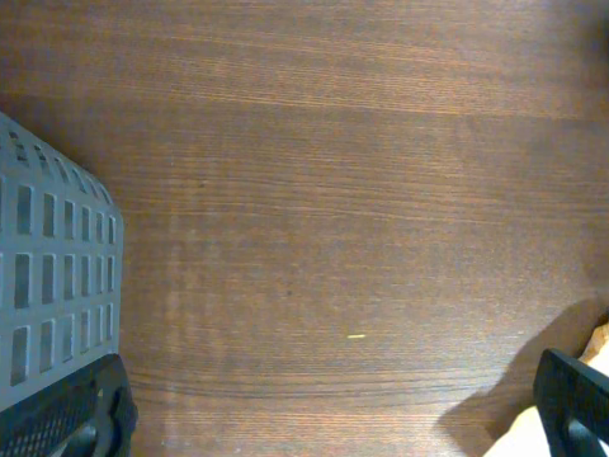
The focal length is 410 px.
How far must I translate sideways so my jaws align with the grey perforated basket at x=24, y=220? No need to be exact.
left 15 cm
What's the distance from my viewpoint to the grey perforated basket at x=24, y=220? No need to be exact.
about 20 cm
